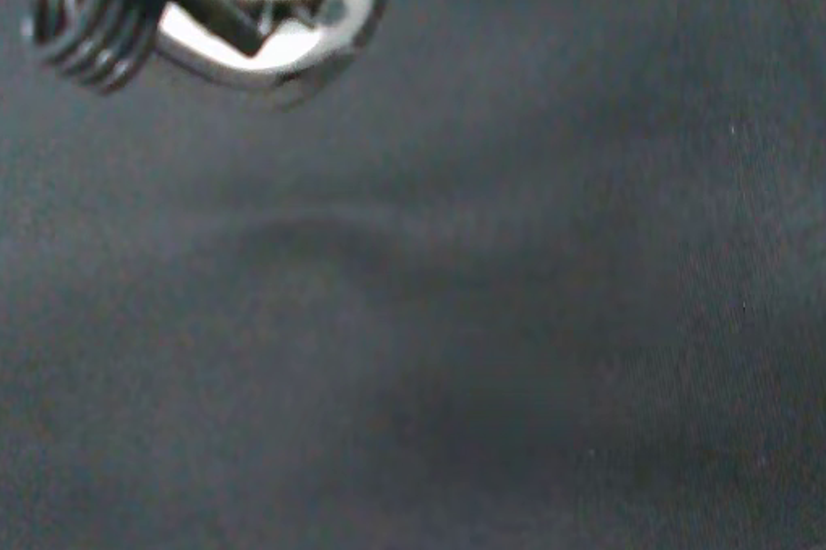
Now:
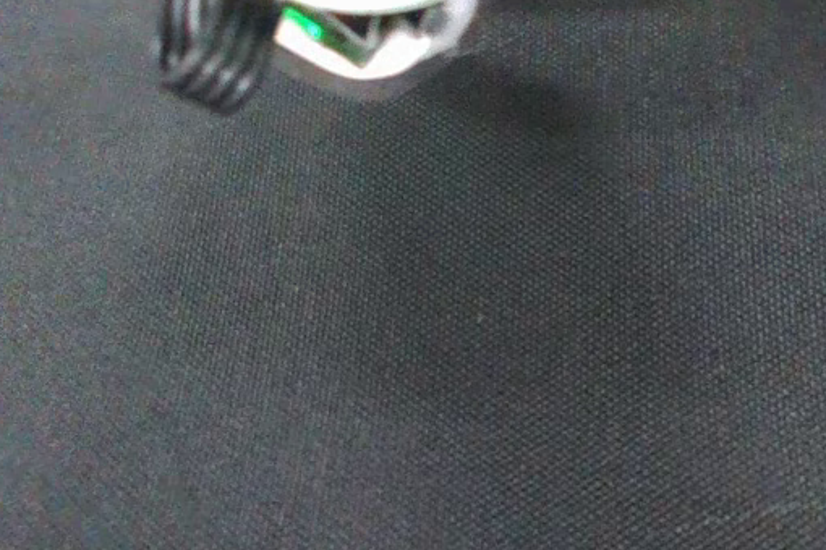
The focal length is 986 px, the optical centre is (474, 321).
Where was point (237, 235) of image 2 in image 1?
[416, 420]
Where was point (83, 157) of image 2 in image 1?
[302, 384]
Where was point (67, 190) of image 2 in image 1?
[296, 408]
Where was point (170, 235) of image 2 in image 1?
[372, 428]
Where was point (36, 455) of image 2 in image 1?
out of view
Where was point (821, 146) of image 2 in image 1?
[808, 293]
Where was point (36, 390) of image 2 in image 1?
[303, 549]
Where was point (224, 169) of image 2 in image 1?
[399, 376]
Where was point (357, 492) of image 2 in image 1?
out of view
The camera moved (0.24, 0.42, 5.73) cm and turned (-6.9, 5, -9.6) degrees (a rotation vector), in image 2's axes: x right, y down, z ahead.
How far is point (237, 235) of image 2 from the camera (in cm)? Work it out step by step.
Same point in image 1: (416, 420)
Lens distortion: small
Corrected for the turn = (416, 420) rotated by (6.9, -5, 9.6) degrees = (324, 283)
Disparity in x = 324 - 237 = 87 px
Pixels from centre = 324 - 474 = -150 px
Depth = (focal length × move right - pixels from centre × move ahead) / disparity = (986 × 0.24 - (-150) × 5.73) / 87 = (236.64 - (-859.5)) / 87 = 1096.14 / 87 = 12.6 cm
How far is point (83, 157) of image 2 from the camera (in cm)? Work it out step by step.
Same point in image 1: (302, 384)
Lens distortion: small
Corrected for the turn = (302, 384) rotated by (6.9, -5, 9.6) degrees = (213, 228)
Disparity in x = 213 - 83 = 130 px
Pixels from centre = 213 - 474 = -261 px
Depth = (focal length × move right - pixels from centre × move ahead) / disparity = (986 × 0.24 - (-261) × 5.73) / 130 = (236.64 - (-1495.53)) / 130 = 1732.17 / 130 = 13.3 cm
